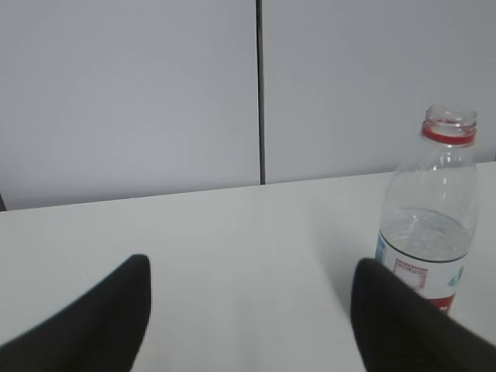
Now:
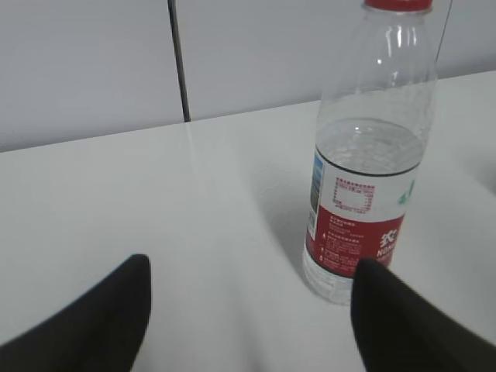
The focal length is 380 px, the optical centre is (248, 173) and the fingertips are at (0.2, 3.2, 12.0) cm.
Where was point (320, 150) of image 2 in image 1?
[383, 233]
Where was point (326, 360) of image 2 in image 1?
out of view
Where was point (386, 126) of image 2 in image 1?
[439, 218]
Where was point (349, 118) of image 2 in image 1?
[409, 207]
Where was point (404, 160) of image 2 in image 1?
[454, 251]
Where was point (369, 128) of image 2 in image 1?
[425, 217]
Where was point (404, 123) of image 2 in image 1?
[456, 217]
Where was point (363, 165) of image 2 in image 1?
[418, 250]
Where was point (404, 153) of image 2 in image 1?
[454, 245]
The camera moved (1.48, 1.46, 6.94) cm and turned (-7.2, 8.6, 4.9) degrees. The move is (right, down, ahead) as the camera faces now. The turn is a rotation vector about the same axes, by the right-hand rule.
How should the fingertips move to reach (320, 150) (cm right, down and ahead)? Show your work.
Same point in image 1: (383, 233)
Lens distortion: small
With the camera's turn undone = (383, 233) rotated by (7.2, -8.6, -4.9) degrees = (323, 175)
Shift in y = 175 - 150 = 25 px
Pixels from centre = 175 - 173 = 2 px
Depth = (focal length * move down - pixels from centre * move ahead) / shift = (380 * 1.46 - 2 * 6.94) / 25 = (554.8 - 13.88) / 25 = 540.92 / 25 = 21.6 cm
Right of the camera = (x - centre x) * depth / focal length = (320 - 248) * 21.6 / 380 = 4.1 cm
Down from the camera = (y - centre y) * depth / focal length = (150 - 173) * 21.6 / 380 = -1.3 cm
From the fingertips = (right, down, depth) - fingertips = (4.1, -1.3, 21.6) - (0.2, 3.2, 12.0) = (3.9, -4.5, 9.6) cm
Between the fingers? no
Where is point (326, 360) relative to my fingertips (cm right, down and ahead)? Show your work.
Same point in image 1: out of view, so can't triangulate
Depth ≈ 24.0 cm
Right of the camera = (x - centre x) * depth / focal length = (326 - 248) * 24.0 / 380 = 4.9 cm
Down from the camera = (y - centre y) * depth / focal length = (360 - 173) * 24.0 / 380 = 11.8 cm
From the fingertips = (right, down, depth) - fingertips = (4.9, 11.8, 24.0) - (0.2, 3.2, 12.0) = (4.7, 8.6, 12.0) cm
Between the fingers? no
